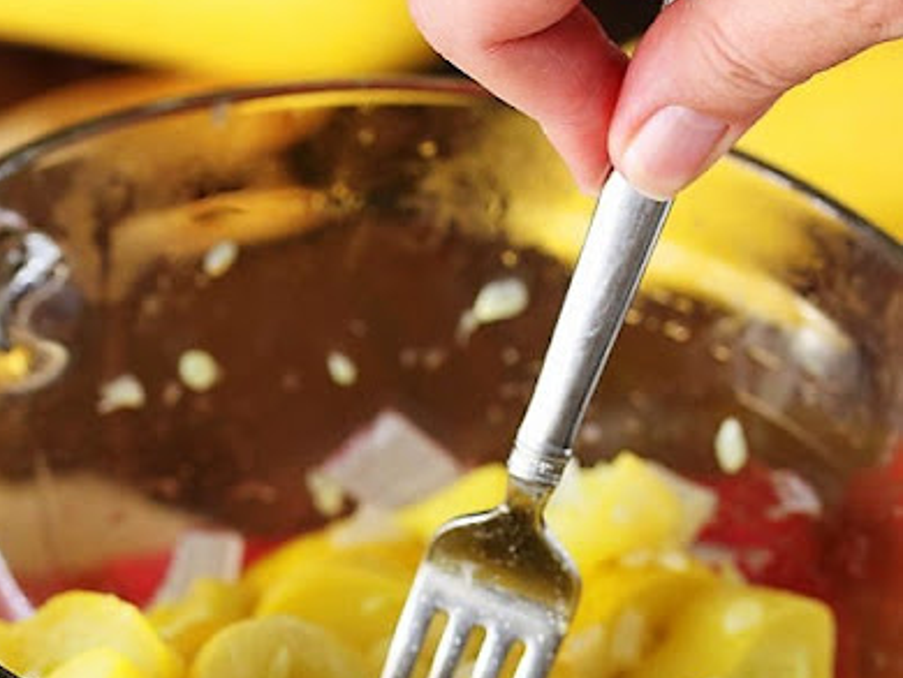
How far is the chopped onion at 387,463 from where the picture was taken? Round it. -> Around 0.48 m.
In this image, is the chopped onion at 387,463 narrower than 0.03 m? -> Yes.
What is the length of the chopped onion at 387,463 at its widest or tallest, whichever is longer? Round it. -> Around 0.02 m.
